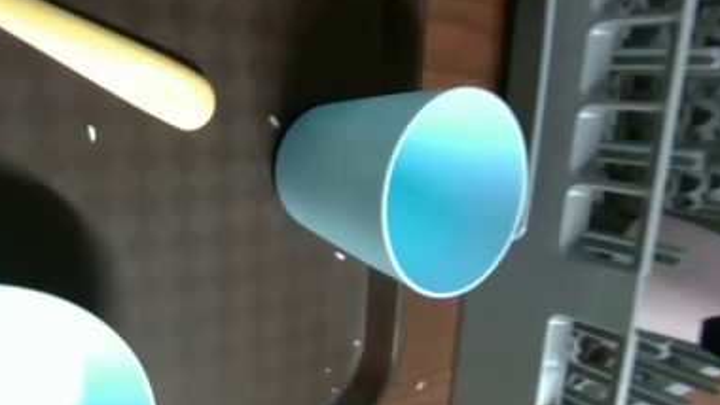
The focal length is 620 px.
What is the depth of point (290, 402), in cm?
30.7
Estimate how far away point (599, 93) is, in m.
0.30
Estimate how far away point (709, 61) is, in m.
0.31
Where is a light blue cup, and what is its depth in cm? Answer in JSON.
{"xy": [440, 211], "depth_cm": 26.4}
